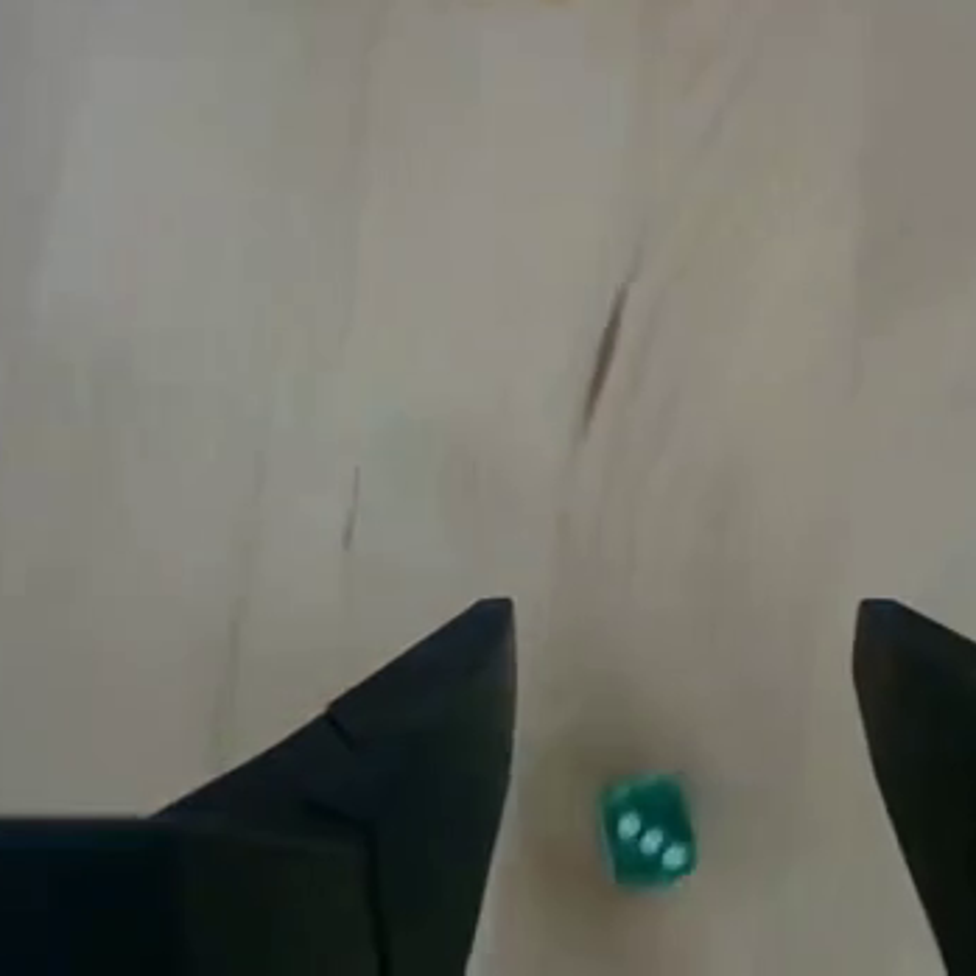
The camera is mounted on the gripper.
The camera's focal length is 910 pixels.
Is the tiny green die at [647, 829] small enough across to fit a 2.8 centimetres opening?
Yes.
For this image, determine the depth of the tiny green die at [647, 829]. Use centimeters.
15.9 centimetres.
